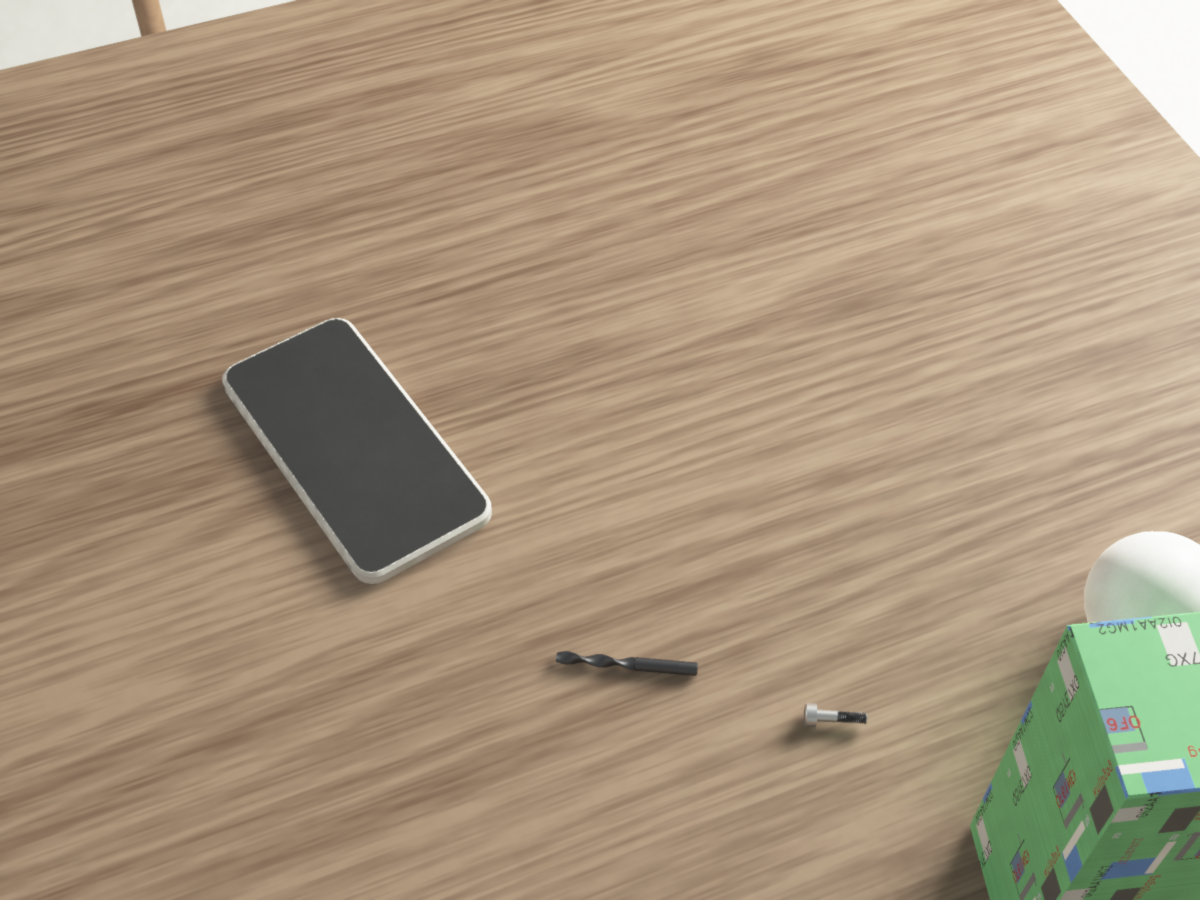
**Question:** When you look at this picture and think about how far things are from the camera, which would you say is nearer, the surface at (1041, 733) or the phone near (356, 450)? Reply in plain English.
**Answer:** Going with the surface at (1041, 733).

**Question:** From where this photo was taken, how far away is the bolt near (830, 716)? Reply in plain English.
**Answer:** Looks like 659 millimetres.

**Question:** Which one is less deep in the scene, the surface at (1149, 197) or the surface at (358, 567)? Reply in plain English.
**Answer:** The nearer one is the surface at (358, 567).

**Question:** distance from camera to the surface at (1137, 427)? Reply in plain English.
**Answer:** Approximately 760 millimetres.

